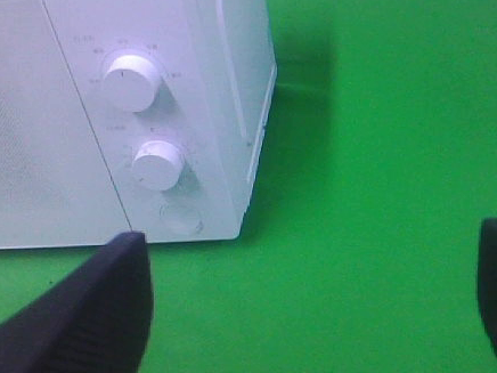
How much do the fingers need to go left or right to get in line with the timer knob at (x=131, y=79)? 9.2cm to the left
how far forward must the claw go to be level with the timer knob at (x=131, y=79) 20.4cm
